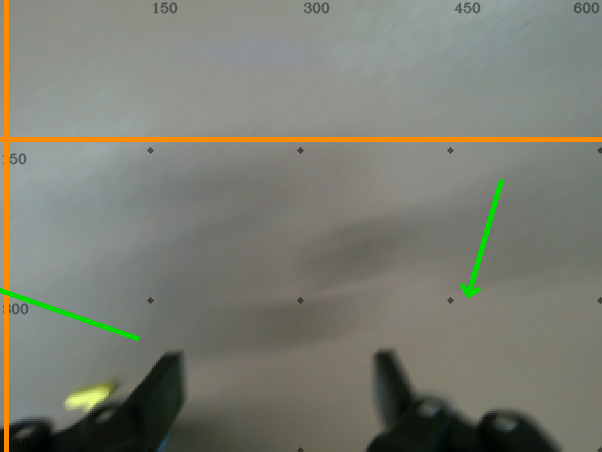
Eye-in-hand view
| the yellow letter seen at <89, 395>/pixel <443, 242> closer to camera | pixel <443, 242> |
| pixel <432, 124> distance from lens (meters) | 0.191 |
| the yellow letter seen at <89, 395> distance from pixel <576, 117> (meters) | 0.346 |
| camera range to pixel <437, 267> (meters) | 0.217 |
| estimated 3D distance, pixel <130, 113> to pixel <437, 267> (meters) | 0.196 |
